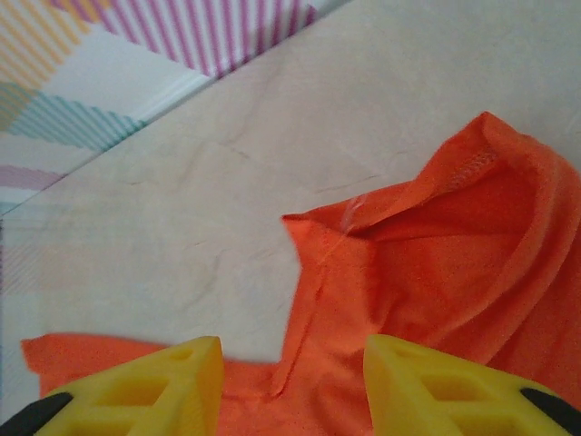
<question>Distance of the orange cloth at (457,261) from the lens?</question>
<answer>about 13.6 cm</answer>
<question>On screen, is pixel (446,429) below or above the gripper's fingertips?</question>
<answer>below</answer>
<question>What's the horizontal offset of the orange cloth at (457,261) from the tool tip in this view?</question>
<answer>6.4 cm right</answer>
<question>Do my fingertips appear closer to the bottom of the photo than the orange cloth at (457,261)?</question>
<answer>yes</answer>
